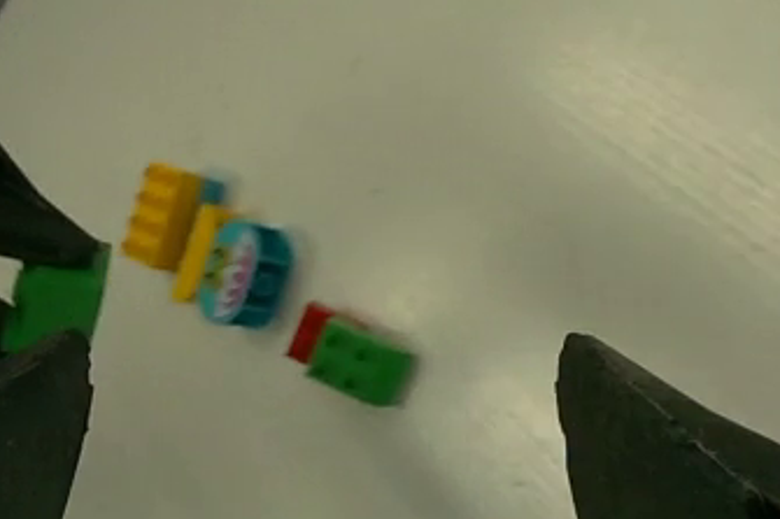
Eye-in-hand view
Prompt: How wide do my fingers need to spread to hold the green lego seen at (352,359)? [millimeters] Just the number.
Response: 34

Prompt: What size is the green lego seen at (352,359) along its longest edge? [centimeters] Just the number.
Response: 5.0

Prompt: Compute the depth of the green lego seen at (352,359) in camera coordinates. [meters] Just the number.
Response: 0.472

